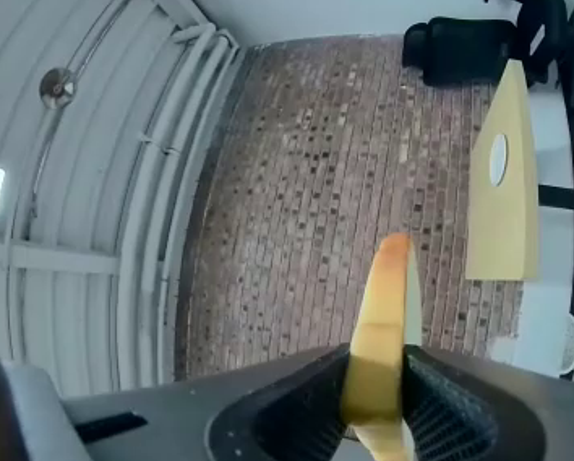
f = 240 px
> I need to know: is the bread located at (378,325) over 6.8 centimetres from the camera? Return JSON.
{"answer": true}
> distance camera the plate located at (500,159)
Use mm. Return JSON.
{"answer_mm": 509}
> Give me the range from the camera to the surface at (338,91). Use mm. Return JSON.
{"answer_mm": 1579}
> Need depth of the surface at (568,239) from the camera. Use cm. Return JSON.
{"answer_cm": 72.3}
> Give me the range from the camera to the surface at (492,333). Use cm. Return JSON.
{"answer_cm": 91.4}
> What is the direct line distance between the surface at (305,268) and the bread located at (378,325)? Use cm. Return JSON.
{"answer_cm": 139.4}
